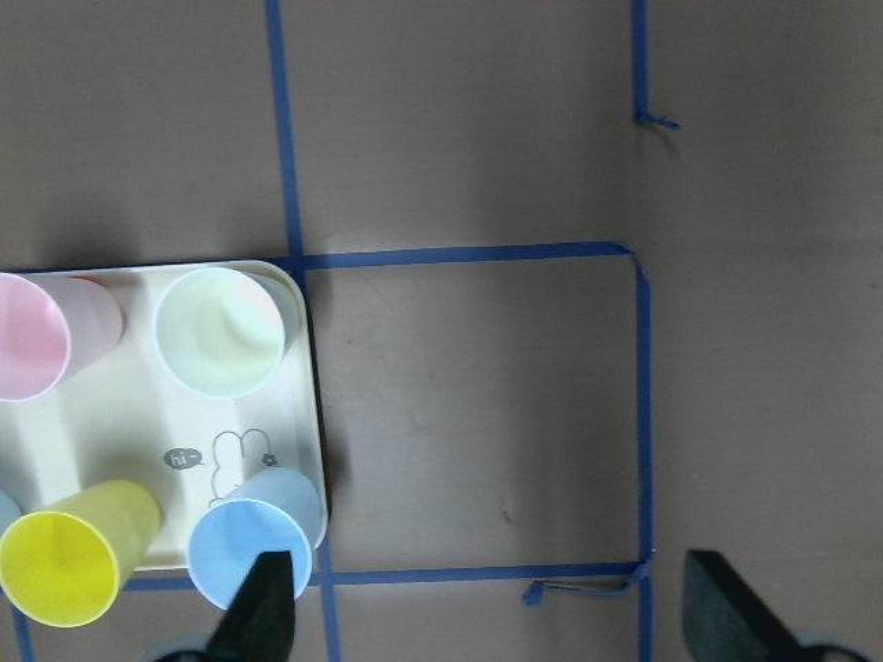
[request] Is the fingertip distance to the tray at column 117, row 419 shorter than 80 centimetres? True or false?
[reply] True.
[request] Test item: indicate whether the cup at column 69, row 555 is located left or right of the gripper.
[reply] Left.
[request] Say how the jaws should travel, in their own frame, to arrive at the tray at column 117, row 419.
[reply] Left by 0.252 metres; down by 0.039 metres; forward by 0.299 metres.
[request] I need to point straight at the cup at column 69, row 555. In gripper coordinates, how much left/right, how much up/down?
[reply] Left by 0.272 metres; down by 0.125 metres.
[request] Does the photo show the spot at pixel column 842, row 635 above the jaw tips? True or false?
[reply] False.
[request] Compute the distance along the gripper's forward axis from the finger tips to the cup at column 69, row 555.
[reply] 0.263 metres.
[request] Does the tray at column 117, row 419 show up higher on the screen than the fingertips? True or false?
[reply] True.
